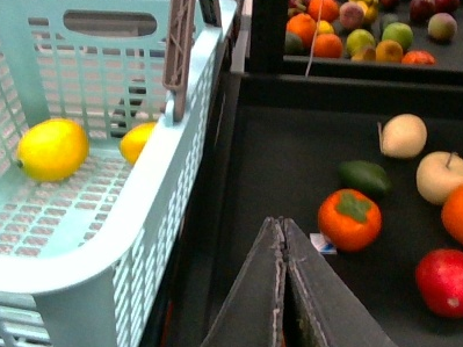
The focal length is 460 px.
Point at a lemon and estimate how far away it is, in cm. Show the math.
Pixel: (53, 149)
Opposite edges: (17, 149), (88, 149)
Apparent size = 88 - 17 = 71 px
Actual size ≈ 7.3 cm
Distance from the camera = focal length * actual size / apparent size = 460 * 7.3 / 71 = 47.3 cm
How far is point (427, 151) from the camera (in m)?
0.857
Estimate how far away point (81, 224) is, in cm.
45.5
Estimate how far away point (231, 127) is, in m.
0.769
